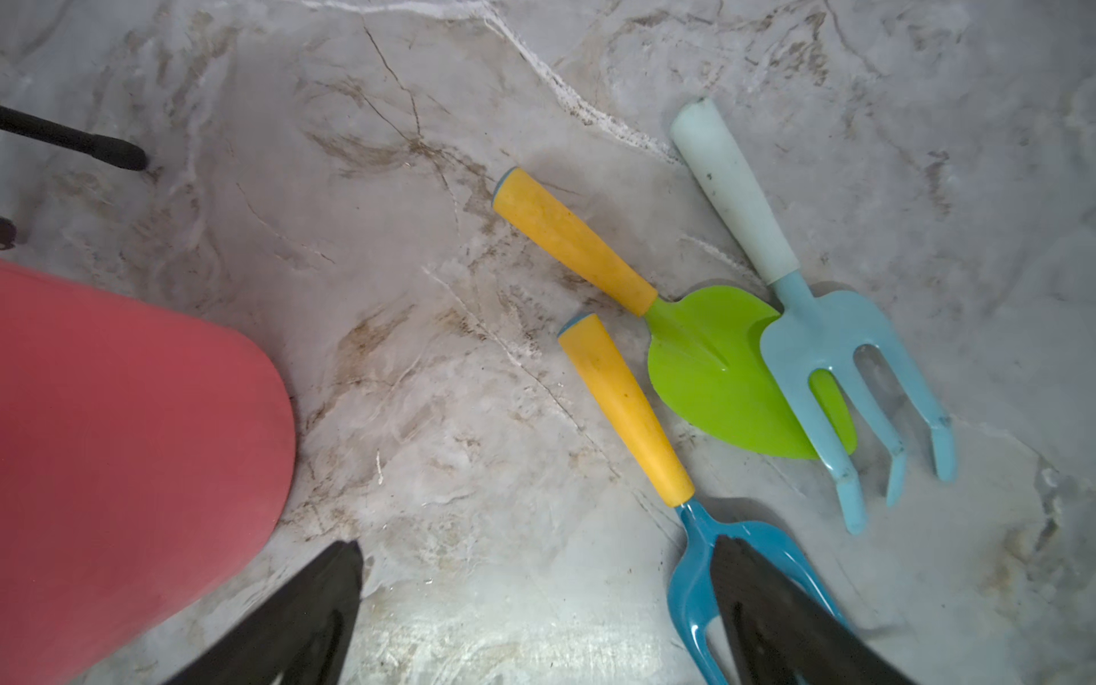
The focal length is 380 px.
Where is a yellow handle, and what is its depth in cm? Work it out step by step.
Position in the image: (527, 205)
Edges: (499, 182), (647, 310)
Size in pixels = √((647 − 499)² + (310 − 182)²) = 196 px
Actual size ≈ 10.0 cm
Distance = focal length × actual size / size in pixels = 380 × 10.0 / 196 = 19.4 cm
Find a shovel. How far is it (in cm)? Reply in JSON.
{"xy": [713, 381], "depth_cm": 20.4}
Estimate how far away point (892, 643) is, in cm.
18.3
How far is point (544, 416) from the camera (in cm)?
22.1
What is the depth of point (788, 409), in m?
0.192
